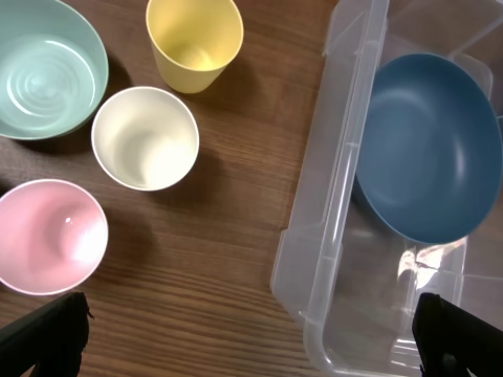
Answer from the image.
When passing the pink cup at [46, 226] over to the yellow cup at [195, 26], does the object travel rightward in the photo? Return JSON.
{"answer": "yes"}
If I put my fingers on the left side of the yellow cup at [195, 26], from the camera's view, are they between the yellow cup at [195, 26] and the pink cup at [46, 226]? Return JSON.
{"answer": "yes"}
